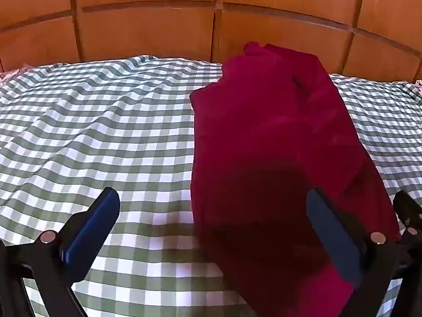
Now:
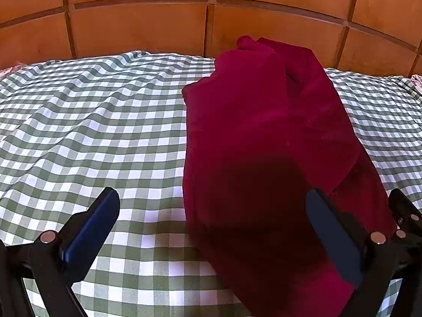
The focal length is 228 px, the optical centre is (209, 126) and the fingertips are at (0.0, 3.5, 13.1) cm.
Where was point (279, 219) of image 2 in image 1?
[284, 222]
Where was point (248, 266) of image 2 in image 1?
[254, 268]
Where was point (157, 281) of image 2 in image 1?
[164, 282]
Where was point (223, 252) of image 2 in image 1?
[230, 253]
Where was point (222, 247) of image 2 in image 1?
[229, 249]
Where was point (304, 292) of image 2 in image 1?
[307, 292]
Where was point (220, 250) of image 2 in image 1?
[227, 251]
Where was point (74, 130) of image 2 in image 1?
[82, 133]
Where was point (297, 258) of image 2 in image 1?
[301, 260]
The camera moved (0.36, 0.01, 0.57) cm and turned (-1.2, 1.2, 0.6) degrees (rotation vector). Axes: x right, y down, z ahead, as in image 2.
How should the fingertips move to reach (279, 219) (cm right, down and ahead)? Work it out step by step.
Same point in image 1: (284, 222)
Lens distortion: too large to triangulate
Estimated depth ≈ 16.0 cm
Right of the camera ≈ 5.5 cm
Down from the camera ≈ 7.2 cm
Offset = (right, down, depth) − fingertips = (5.5, 7.2, 16.0) − (0.0, 3.5, 13.1) = (5.5, 3.7, 2.9) cm
Is that point where the fingertips would close? no
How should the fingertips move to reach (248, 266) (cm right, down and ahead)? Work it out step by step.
Same point in image 1: (254, 268)
Lens distortion: too large to triangulate
Estimated depth ≈ 15.5 cm
Right of the camera ≈ 3.1 cm
Down from the camera ≈ 11.2 cm
Offset = (right, down, depth) − fingertips = (3.1, 11.2, 15.5) − (0.0, 3.5, 13.1) = (3.1, 7.7, 2.4) cm
Is that point where the fingertips would close? no
